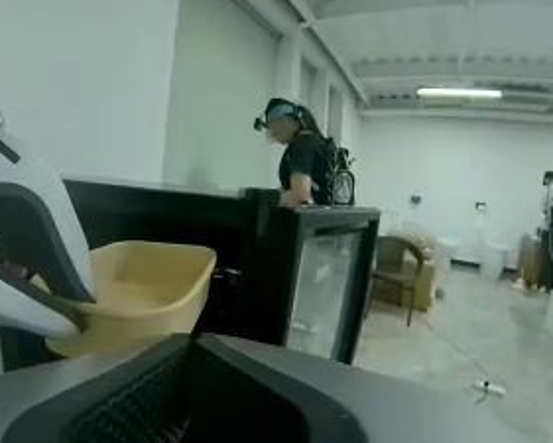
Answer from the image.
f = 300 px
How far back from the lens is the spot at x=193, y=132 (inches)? Maybe 68 inches.
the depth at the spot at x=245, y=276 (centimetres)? It's roughly 30 centimetres from the lens.
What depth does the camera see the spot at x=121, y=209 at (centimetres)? It's 30 centimetres away.
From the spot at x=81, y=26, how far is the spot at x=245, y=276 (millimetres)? Best guess: 1237 millimetres.
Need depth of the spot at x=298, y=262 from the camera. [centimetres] The depth is 29 centimetres.
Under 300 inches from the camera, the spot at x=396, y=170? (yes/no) Yes
